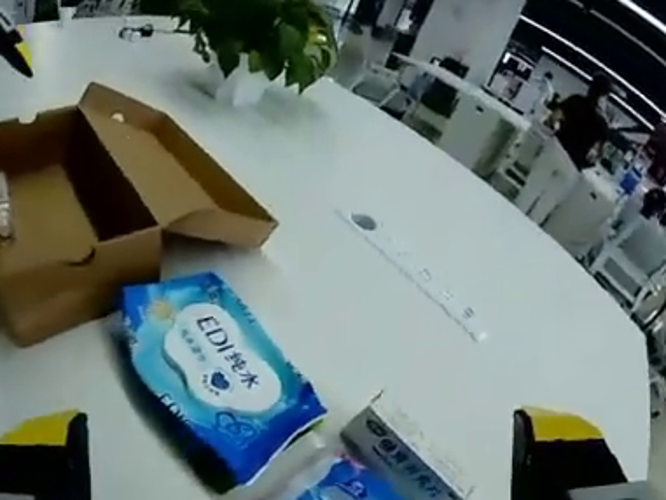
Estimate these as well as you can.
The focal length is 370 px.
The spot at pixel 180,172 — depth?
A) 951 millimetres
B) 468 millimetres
B
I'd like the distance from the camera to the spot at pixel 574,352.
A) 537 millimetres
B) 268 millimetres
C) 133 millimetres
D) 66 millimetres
A
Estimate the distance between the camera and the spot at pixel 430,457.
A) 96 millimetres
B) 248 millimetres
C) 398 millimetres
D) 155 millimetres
B
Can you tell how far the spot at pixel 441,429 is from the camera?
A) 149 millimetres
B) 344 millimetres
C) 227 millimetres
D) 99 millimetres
B
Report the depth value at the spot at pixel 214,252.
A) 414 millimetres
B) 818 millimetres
A
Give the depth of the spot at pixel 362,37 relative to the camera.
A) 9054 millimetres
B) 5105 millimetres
B
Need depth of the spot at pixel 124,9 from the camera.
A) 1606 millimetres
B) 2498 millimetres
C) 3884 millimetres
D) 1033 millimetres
C
